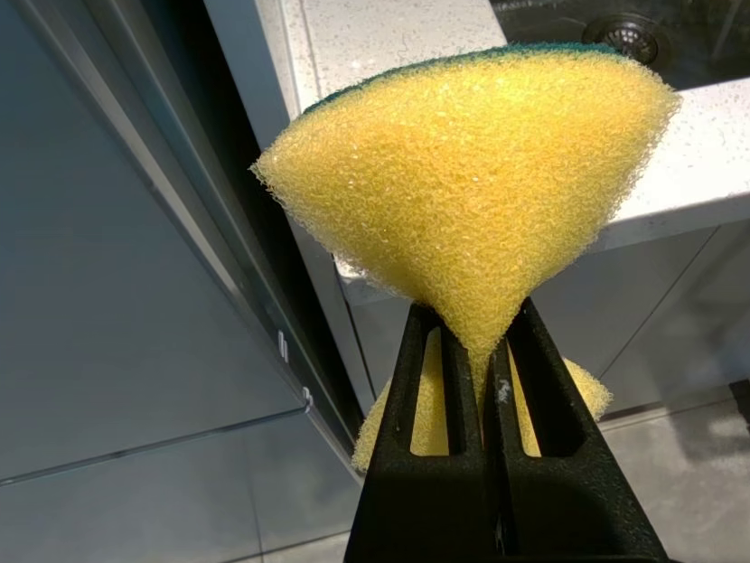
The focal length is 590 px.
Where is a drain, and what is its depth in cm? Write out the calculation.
Position in the image: (626, 32)
Opposite edges: (593, 21), (667, 50)
Apparent size = √((667 - 593)² + (50 - 21)²) = 79 px
True size ≈ 10.8 cm
Depth = focal length × true size / apparent size = 590 × 10.8 / 79 = 80.7 cm
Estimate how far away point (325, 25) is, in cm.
45.8
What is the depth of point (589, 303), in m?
0.551
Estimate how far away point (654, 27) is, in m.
0.795
